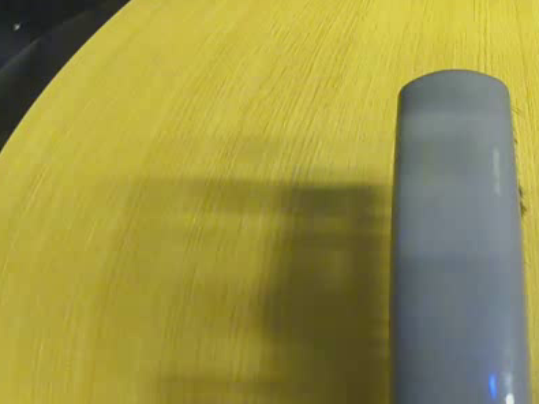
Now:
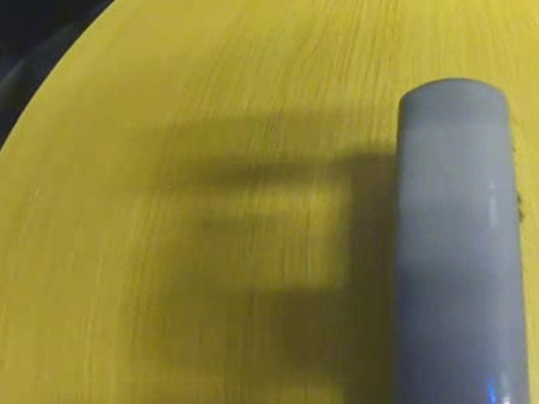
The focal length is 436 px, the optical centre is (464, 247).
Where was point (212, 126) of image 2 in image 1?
[189, 138]
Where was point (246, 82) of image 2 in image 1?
[221, 105]
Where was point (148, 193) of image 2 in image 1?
[135, 184]
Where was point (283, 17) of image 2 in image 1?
[261, 48]
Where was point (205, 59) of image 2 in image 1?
[193, 78]
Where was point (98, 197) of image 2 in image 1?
[97, 181]
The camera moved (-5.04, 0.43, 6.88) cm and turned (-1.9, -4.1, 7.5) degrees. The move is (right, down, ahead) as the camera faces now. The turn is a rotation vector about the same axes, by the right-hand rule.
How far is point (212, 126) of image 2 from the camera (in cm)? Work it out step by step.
Match in image 1: (189, 138)
Lens distortion: too large to triangulate
Depth by eye: about 21.1 cm
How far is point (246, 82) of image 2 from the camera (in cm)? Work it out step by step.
Match in image 1: (221, 105)
Lens distortion: too large to triangulate
Depth by eye: about 22.7 cm
